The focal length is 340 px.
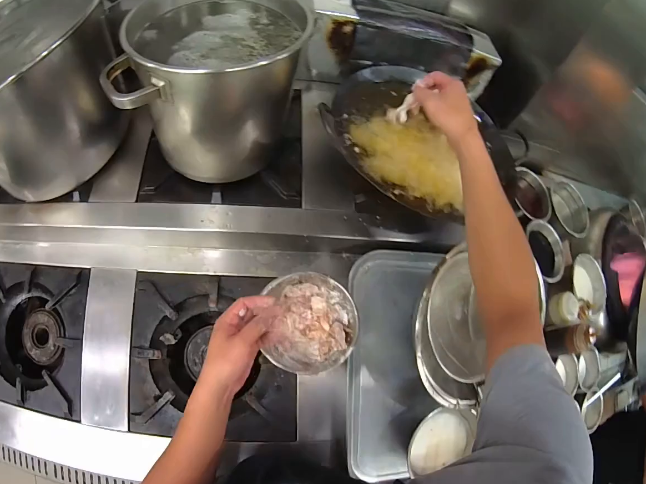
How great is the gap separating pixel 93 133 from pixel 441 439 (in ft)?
2.891

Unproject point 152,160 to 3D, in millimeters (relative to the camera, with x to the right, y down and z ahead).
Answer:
(-313, -155, 568)

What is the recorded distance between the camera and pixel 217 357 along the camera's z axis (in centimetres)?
36.9

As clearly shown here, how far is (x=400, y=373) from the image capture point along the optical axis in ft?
2.008

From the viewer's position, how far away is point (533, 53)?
2.155ft

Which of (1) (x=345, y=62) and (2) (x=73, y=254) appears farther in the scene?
(1) (x=345, y=62)

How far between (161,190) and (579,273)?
1005 millimetres

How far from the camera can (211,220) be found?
22.37 inches

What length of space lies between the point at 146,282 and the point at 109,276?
0.083 m

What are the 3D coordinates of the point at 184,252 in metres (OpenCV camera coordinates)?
(-0.257, 0.019, 0.603)

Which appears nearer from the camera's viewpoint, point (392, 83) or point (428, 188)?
point (428, 188)

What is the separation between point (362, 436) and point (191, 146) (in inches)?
22.80

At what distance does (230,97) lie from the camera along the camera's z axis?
0.436 m

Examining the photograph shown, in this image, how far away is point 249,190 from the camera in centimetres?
59.2

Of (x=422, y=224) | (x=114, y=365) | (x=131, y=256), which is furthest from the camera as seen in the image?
(x=422, y=224)

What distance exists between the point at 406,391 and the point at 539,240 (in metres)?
0.542

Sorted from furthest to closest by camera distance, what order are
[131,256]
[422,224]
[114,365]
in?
[422,224], [131,256], [114,365]

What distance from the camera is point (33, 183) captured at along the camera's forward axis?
49.2 cm

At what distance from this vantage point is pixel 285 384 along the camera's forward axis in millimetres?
567

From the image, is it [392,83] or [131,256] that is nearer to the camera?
[131,256]

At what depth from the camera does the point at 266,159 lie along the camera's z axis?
0.583 m

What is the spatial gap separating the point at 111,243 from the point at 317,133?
0.464 metres

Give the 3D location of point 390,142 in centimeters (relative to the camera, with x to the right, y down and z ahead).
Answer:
(12.9, -18.7, 62.1)
